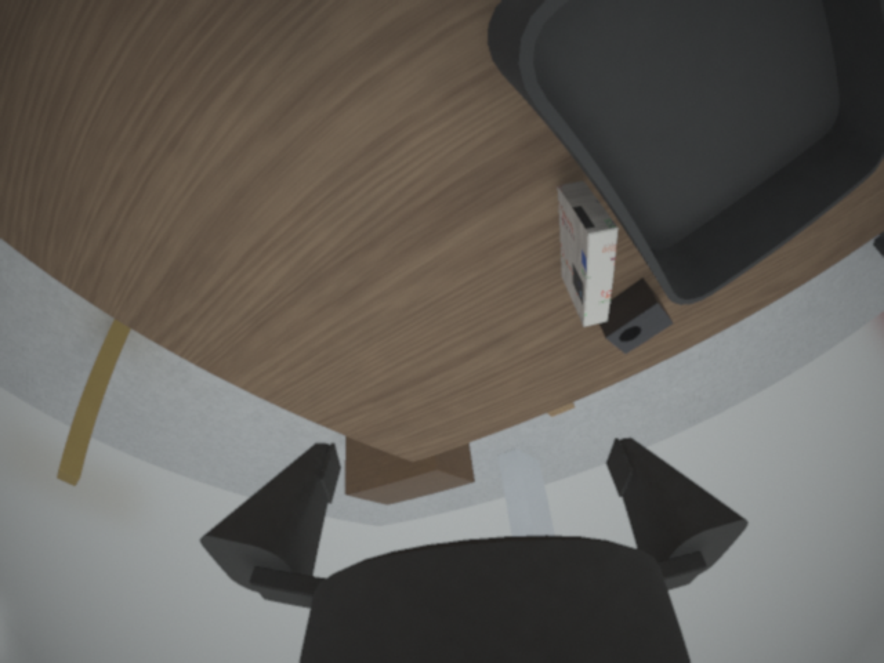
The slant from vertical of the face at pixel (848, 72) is 0°.
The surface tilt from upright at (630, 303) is 0°.
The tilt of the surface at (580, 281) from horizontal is 88°.
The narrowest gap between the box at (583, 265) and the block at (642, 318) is 5.9 cm.
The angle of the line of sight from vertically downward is 51°.
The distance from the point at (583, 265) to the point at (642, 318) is 12.8 cm.
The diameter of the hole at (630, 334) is 2.5 cm.
